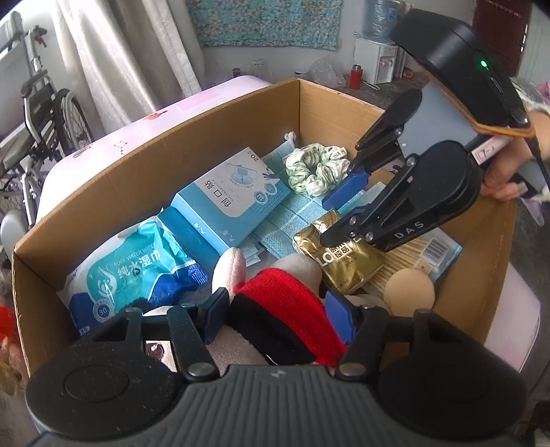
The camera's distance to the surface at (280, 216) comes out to 27 cm.
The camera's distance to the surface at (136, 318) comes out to 8 cm.
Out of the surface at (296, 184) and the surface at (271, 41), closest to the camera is the surface at (296, 184).
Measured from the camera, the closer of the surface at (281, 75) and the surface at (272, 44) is the surface at (272, 44).
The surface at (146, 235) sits 21 cm from the camera.
